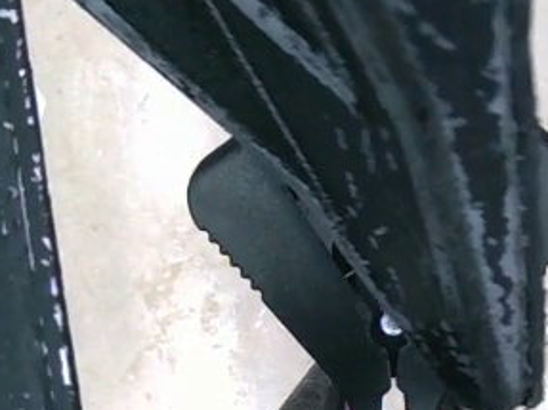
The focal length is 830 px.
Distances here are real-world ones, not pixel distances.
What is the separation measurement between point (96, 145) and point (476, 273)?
0.36 metres

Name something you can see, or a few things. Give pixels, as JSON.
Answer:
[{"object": "spring clip", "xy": [249, 227]}]

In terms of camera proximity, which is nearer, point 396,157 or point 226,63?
point 396,157

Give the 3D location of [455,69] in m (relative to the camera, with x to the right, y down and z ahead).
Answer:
(0.011, -0.008, 0.048)

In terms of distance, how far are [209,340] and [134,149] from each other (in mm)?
96

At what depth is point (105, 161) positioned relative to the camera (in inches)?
16.02

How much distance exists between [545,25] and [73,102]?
0.22 meters

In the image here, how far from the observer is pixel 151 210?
15.74 inches

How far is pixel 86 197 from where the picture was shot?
1.333ft

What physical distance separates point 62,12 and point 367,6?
1.303 ft

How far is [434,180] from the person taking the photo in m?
0.05

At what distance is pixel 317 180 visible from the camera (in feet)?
0.26

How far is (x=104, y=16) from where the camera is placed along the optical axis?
0.08 meters

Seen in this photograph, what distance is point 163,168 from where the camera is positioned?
0.40m

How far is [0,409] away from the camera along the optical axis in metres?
0.40

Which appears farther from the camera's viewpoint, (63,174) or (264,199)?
(63,174)

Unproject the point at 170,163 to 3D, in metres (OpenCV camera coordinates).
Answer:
(-0.046, -0.019, 0.401)
